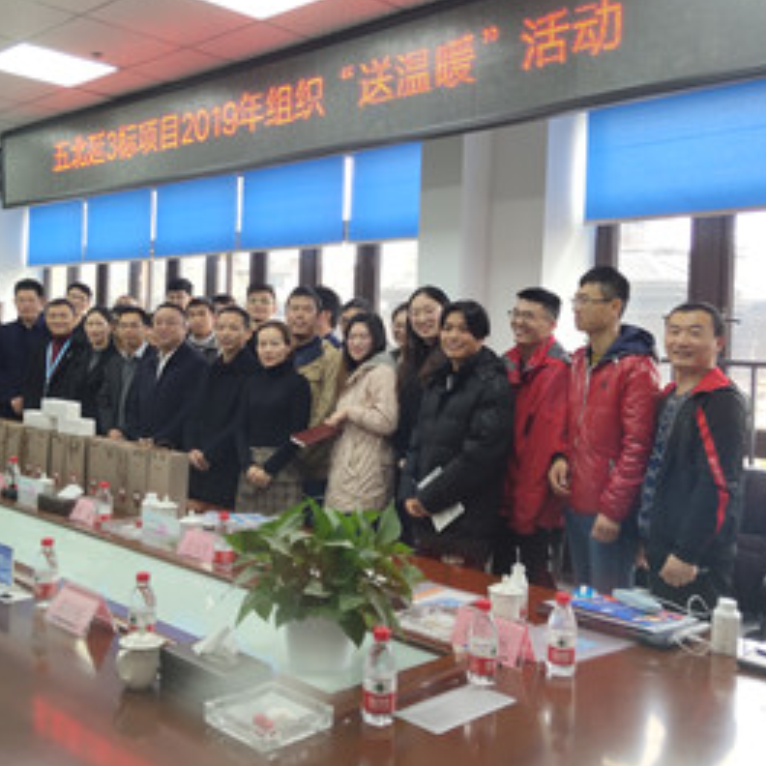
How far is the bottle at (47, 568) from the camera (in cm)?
274.3
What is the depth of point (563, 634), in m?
2.216
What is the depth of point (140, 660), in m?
2.073
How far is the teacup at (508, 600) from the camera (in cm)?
263.2
